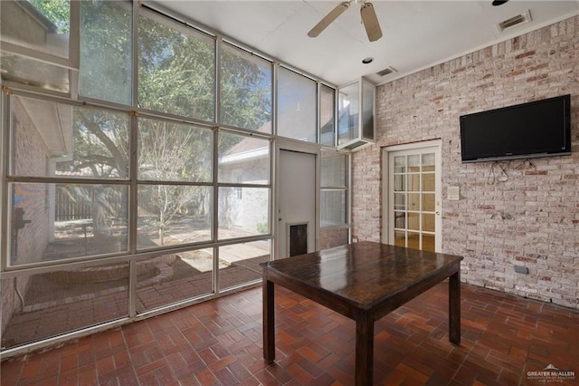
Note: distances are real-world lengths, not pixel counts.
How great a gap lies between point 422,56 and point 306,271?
12.1 feet

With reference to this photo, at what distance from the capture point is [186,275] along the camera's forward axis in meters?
3.08

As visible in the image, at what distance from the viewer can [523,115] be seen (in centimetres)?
306

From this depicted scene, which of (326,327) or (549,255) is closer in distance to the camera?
(326,327)

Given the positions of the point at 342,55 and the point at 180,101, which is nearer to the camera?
the point at 180,101

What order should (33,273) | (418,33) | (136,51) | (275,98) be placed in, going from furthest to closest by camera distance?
(275,98), (418,33), (136,51), (33,273)

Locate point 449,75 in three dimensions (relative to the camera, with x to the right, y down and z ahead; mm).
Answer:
(2396, -1758, 3809)

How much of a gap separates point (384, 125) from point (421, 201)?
149cm

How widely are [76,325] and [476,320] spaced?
156 inches

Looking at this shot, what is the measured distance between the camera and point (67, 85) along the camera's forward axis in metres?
2.17

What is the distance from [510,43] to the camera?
3.26 metres

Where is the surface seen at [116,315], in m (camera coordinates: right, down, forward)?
(-1.76, 1.25, 2.58)

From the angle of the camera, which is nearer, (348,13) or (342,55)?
(348,13)

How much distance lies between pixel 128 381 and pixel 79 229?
1405mm

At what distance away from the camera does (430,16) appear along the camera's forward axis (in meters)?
2.89

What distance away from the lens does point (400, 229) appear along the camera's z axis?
461cm

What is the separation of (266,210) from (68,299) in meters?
2.38

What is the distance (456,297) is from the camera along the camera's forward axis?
223 centimetres

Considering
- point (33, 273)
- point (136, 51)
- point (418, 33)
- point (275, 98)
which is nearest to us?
point (33, 273)

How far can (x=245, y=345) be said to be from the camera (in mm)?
2219

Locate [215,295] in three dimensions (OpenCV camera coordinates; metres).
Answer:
(-0.93, 1.30, 3.21)

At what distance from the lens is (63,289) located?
2.36 metres

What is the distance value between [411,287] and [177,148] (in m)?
2.73
